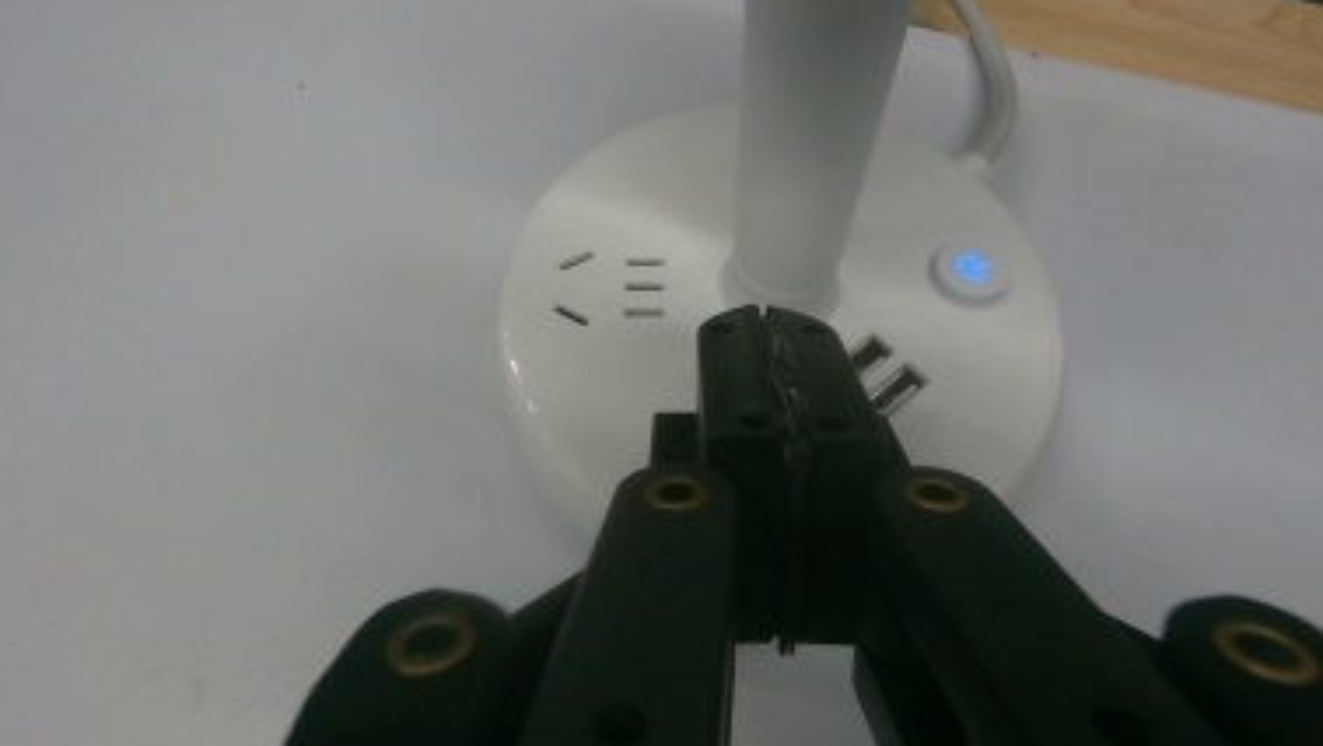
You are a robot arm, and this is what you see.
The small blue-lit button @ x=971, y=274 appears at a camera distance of 16 cm.
